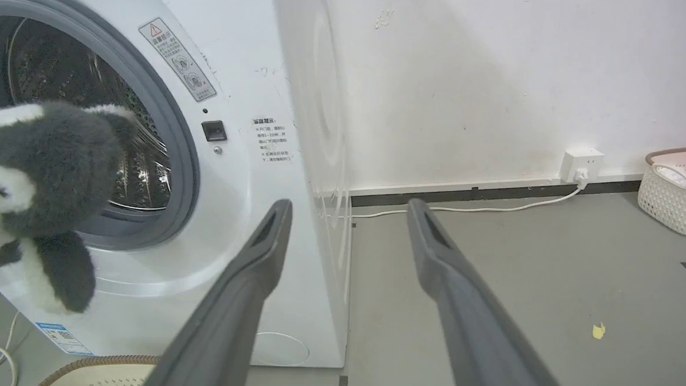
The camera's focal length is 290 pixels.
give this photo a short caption plush toy by an open washing machine
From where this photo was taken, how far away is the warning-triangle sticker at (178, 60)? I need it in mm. 270
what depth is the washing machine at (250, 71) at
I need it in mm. 253
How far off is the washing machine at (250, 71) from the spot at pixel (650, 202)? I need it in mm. 1076
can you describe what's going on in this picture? a white front-loading washing machine stands on a grey floor with its drum open, and a fluffy grey and white stuffed toy is in front of the opening. two dark gripper fingers reach in from the bottom of the view. there's a plain white wall behind, with a cable plugged in near the floor and a pale basket off to the right.
